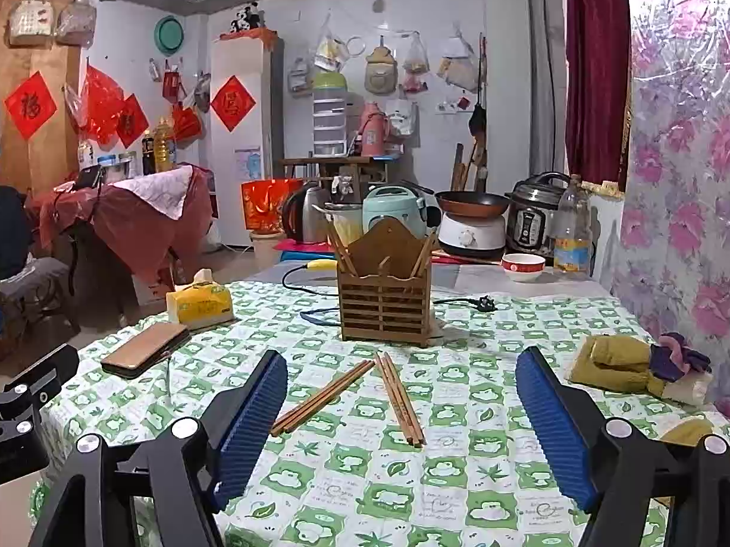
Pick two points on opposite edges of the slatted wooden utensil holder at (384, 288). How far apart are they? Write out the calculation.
True size ≈ 20.2 cm
Edges: (382, 342), (383, 219)
Size in pixels = √((383 - 382)² + (342 - 219)²) = 123 px
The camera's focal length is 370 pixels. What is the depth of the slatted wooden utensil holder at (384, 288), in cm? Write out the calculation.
Depth = focal length × true size / size in pixels = 370 × 20.2 / 123 = 60.8 cm
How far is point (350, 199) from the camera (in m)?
2.357
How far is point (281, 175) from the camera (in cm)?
273.5
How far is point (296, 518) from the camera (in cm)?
23.7
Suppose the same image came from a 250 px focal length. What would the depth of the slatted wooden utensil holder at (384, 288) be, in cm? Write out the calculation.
Depth = focal length × true size / size in pixels = 250 × 20.2 / 123 = 41.1 cm
